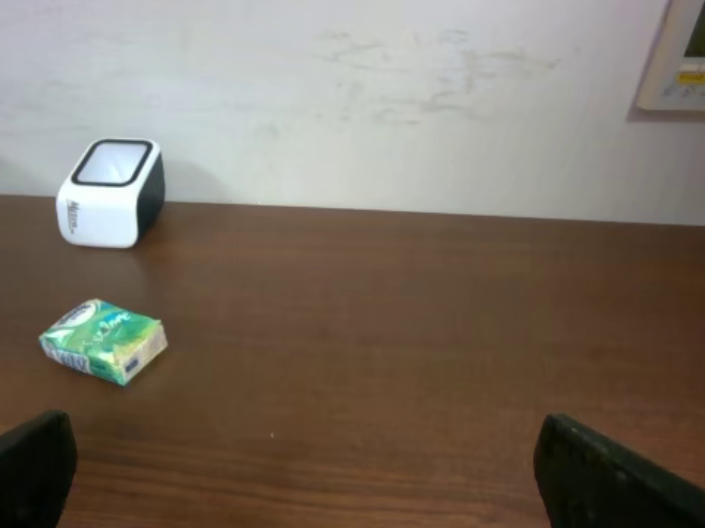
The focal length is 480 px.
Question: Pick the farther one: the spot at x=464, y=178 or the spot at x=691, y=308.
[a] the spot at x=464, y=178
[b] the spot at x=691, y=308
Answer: a

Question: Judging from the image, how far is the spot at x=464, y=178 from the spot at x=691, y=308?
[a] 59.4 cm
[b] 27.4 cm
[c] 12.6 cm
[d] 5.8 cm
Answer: b

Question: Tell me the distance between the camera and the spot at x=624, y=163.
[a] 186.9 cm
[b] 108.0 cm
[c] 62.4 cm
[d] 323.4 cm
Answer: c

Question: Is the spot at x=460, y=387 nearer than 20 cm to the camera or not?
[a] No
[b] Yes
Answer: a

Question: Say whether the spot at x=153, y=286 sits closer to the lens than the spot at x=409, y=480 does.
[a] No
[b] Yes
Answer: a

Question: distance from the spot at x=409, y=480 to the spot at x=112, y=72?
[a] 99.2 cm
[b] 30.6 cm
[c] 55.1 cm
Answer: c

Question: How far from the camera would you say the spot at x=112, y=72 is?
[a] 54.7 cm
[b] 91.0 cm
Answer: a

